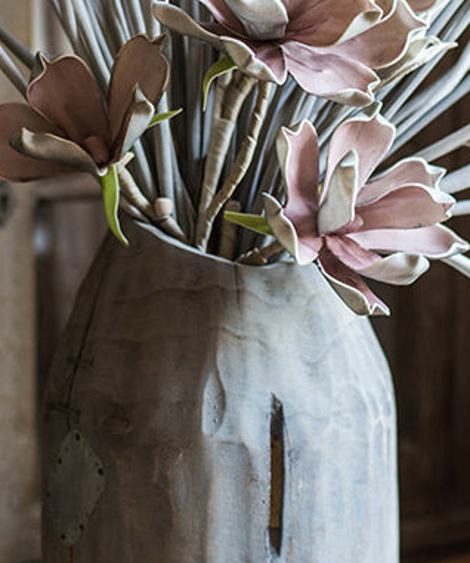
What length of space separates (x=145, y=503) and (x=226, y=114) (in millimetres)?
252

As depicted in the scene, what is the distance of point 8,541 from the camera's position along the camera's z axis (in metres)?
1.52

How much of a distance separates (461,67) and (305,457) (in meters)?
0.27

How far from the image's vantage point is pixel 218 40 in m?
0.90

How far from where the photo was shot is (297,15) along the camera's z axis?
0.92 metres

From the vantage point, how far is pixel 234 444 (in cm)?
105

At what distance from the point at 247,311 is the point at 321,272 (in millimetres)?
53

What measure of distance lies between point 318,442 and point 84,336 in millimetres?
167

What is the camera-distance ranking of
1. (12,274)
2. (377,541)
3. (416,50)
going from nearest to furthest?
(416,50) < (377,541) < (12,274)

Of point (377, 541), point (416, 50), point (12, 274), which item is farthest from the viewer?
point (12, 274)

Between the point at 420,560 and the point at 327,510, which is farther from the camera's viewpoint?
the point at 420,560

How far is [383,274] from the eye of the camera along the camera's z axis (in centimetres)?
94

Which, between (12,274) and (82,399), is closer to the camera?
(82,399)

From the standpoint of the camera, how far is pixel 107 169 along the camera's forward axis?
932mm

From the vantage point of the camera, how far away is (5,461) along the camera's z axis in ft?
4.96

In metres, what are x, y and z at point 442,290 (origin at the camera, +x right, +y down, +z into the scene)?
(0.21, 0.01, 1.70)

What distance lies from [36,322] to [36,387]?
2.4 inches

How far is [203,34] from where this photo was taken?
894 mm

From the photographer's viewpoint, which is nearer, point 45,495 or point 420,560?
point 45,495

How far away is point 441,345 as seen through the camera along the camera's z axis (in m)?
1.72

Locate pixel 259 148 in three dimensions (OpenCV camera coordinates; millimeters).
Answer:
(16, -86, 1075)

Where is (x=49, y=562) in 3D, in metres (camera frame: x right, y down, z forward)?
(-0.12, 0.19, 1.13)

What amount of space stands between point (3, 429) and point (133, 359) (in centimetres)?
48
